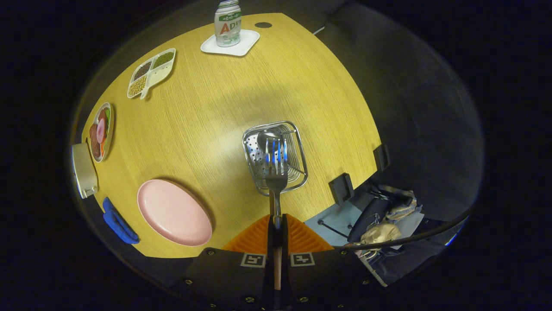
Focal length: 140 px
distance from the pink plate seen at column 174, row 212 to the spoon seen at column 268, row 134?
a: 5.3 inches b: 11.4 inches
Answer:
b
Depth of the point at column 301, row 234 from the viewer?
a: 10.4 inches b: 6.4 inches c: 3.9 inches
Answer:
c
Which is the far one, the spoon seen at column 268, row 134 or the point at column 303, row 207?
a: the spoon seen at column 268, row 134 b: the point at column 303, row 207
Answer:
b
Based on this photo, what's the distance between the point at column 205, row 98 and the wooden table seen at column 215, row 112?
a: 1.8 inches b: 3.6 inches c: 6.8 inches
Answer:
a
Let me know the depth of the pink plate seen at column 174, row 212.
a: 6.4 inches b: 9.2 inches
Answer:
b
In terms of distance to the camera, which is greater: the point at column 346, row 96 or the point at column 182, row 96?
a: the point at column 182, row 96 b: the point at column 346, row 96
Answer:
b
